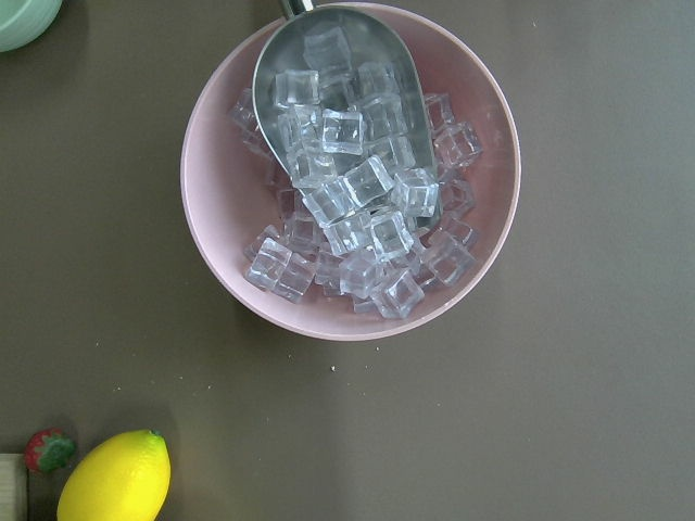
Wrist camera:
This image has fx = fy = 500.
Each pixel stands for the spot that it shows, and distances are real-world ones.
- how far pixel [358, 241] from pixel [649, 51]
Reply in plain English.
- I get 27.9 cm.
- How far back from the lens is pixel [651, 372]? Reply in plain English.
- Its depth is about 37.3 cm.
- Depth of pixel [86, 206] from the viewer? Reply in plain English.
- It's 40.8 cm away.
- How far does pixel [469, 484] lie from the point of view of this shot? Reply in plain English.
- Estimated at 37.9 cm.
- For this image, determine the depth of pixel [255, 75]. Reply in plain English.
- Looks like 29.2 cm.
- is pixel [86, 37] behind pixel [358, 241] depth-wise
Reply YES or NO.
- YES
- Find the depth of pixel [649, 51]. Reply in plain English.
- Pixel [649, 51] sits about 38.2 cm away.
